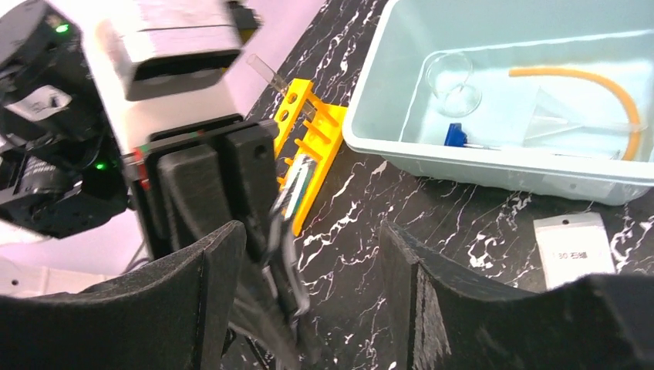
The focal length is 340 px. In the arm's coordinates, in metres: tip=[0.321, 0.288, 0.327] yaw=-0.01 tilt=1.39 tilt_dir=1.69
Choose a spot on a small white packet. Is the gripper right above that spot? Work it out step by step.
Small white packet: pixel (571, 234)
Going straight down, the gripper lands at: (472, 304)
Offset right in the image: about 0.111 m
Offset up in the image: about 0.058 m
Image right, in the arm's axes = (cos(yaw), sin(yaw)) = (cos(-0.01), sin(-0.01)) = (1.000, -0.010)
Image up, in the arm's axes = (-sin(yaw), cos(yaw)) = (0.010, 1.000)
Move = offset right * image right + offset up * image up = 0.111 * (1.000, -0.010) + 0.058 * (0.010, 1.000) = (0.112, 0.057) m
Target = tip + move = (0.321, 0.288) + (0.112, 0.057) = (0.433, 0.345) m
Distance to move = sqrt(0.112^2 + 0.057^2) = 0.126 m
Lined up (within 0.02 m)? 0.126 >= 0.02, so no
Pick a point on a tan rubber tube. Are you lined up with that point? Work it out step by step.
Tan rubber tube: pixel (534, 71)
Going straight down, the gripper lands at: (472, 304)
Offset right in the image: about 0.133 m
Offset up in the image: about 0.265 m
Image right, in the arm's axes = (cos(yaw), sin(yaw)) = (cos(-0.01), sin(-0.01)) = (1.000, -0.010)
Image up, in the arm's axes = (-sin(yaw), cos(yaw)) = (0.010, 1.000)
Move = offset right * image right + offset up * image up = 0.133 * (1.000, -0.010) + 0.265 * (0.010, 1.000) = (0.136, 0.264) m
Target = tip + move = (0.321, 0.288) + (0.136, 0.264) = (0.457, 0.552) m
Distance to move = sqrt(0.136^2 + 0.264^2) = 0.297 m
Lined up (within 0.02 m)? 0.297 >= 0.02, so no
